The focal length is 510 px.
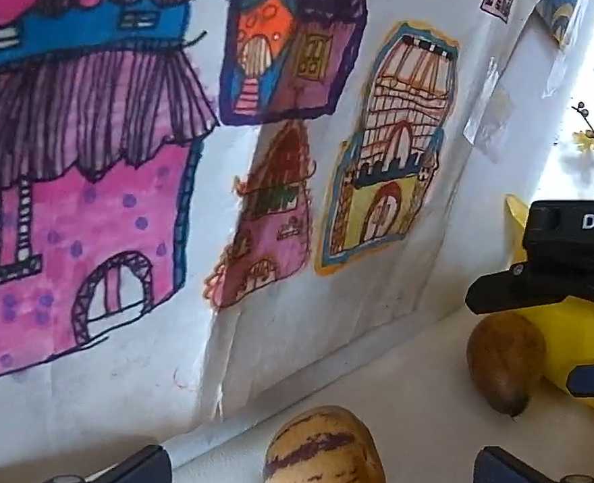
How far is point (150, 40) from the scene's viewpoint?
0.10 m

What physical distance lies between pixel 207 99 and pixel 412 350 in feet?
0.77

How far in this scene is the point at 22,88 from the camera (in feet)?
0.27

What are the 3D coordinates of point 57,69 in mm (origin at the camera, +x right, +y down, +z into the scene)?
(-47, -35, 87)

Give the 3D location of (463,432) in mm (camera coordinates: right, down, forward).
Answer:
(90, 101, 244)

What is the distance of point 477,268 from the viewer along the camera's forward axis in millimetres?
366

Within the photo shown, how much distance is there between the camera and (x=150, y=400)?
0.14 meters

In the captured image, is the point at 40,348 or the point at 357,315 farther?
the point at 357,315

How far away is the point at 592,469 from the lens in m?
0.23

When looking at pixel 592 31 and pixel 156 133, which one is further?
pixel 592 31

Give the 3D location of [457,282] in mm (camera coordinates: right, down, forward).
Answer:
(117, 27, 352)

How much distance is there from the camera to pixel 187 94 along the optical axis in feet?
0.37

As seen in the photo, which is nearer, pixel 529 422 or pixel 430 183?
pixel 430 183

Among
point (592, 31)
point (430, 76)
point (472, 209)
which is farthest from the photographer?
point (592, 31)

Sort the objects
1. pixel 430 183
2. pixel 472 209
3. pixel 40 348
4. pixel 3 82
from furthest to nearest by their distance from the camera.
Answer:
1. pixel 472 209
2. pixel 430 183
3. pixel 40 348
4. pixel 3 82

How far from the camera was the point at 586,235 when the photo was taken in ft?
0.48

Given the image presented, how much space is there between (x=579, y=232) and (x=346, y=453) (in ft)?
0.36

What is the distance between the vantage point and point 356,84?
6.37 inches

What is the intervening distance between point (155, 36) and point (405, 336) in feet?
0.84

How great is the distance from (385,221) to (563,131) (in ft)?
0.82

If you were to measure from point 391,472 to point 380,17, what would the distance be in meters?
0.19

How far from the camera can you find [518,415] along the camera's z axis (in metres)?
0.27

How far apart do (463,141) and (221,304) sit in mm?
165
